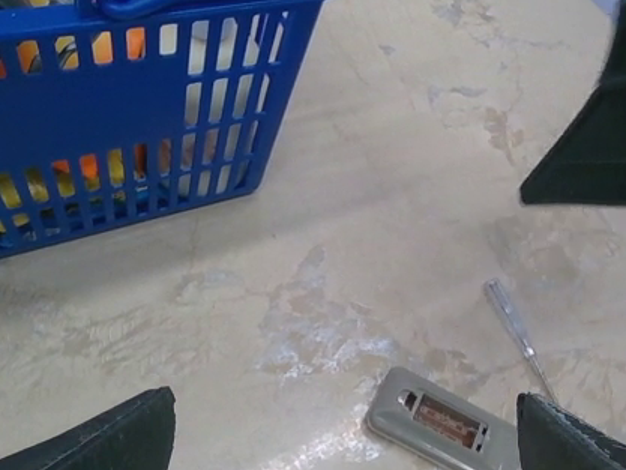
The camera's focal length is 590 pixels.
Input: How far must I translate sideways so my jaws align with the screwdriver (mm)? Answer in JSON. Use signs: + is right.
Output: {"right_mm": 109}
Input: With 100 millimetres more along my pointing direction, would I still be short of the screwdriver? Answer in JSON.
Output: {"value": true}
